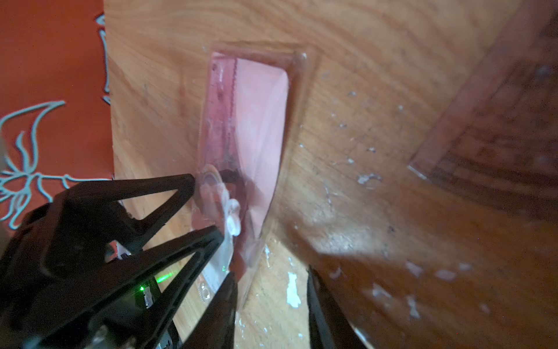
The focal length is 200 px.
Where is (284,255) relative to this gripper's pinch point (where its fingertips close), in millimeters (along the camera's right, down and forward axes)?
(6, -6, 15)

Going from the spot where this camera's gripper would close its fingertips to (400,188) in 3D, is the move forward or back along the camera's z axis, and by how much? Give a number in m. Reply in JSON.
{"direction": "back", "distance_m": 0.027}

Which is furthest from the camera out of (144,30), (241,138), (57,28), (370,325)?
(57,28)

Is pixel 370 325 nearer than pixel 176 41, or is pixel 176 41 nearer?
pixel 370 325

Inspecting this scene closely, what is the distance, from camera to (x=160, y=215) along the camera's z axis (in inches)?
6.33

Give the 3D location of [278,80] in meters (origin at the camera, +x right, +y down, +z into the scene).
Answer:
(0.003, -0.042, 0.099)

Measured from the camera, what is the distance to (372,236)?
7.6cm

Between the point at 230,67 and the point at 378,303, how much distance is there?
137 millimetres

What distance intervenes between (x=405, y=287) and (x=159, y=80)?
248 millimetres

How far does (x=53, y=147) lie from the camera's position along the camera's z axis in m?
0.406

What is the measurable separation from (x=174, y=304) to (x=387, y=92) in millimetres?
160

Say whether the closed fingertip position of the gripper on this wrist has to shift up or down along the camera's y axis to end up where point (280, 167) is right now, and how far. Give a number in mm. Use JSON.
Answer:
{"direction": "up", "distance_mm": 52}

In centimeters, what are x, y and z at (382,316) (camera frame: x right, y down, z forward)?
(4.4, 5.4, 7.7)

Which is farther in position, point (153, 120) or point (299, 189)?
point (153, 120)

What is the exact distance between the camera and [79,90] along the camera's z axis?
395 millimetres

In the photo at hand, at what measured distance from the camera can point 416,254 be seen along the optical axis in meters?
0.067

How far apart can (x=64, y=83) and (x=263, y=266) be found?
513 millimetres

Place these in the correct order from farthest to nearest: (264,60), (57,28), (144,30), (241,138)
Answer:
(57,28), (144,30), (241,138), (264,60)

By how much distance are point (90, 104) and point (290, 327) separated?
1.786 ft

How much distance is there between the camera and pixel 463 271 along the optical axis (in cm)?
5.9

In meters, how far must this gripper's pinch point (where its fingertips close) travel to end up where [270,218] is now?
0.031

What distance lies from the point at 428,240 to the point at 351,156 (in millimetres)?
36

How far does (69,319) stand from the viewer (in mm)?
81

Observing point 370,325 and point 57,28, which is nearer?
point 370,325

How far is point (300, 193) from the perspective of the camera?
0.098m

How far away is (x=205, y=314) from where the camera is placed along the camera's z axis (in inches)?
2.75

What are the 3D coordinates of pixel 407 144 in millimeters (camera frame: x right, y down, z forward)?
(45, -8, 65)
